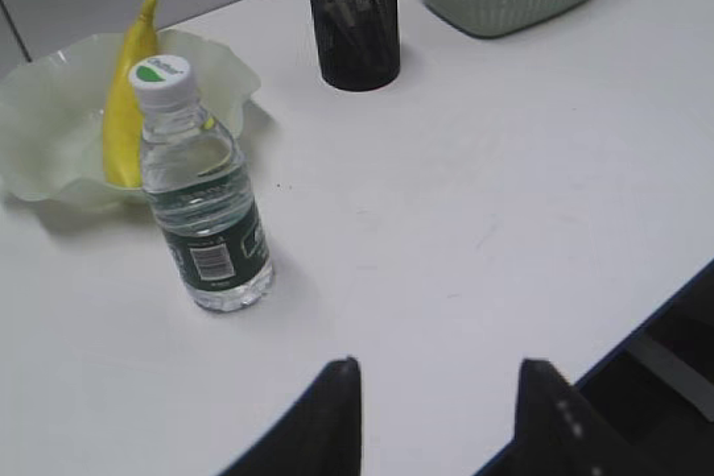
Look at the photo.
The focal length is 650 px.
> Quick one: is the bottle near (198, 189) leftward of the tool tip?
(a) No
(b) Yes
(b)
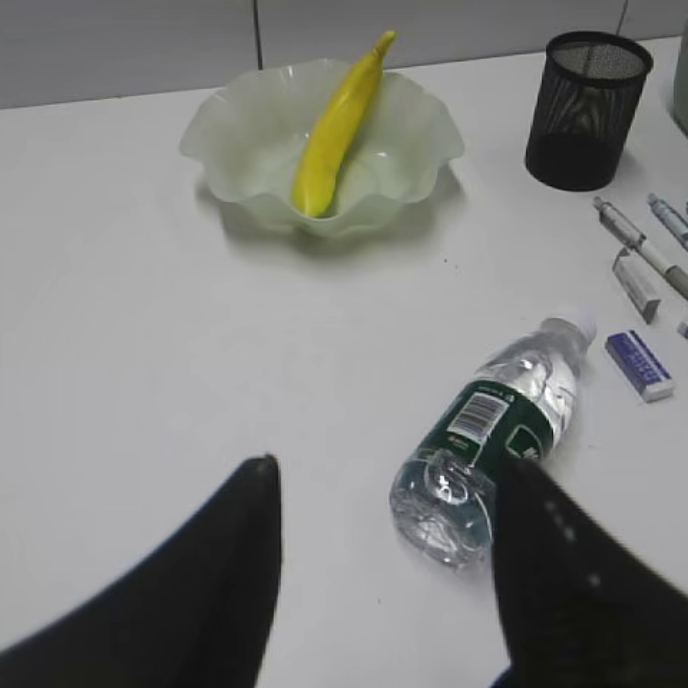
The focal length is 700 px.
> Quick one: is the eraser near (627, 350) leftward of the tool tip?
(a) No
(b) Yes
(a)
